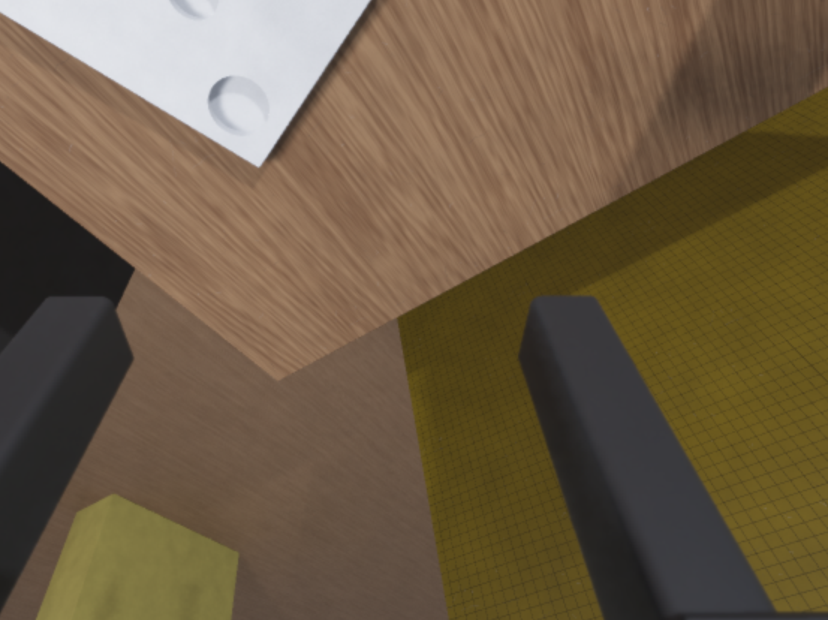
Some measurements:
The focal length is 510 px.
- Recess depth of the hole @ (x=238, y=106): 0.6cm
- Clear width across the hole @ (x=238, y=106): 3.1cm
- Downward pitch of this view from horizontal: 48°
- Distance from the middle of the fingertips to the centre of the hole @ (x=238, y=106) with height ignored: 4.7cm
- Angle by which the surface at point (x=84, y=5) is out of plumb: 90°
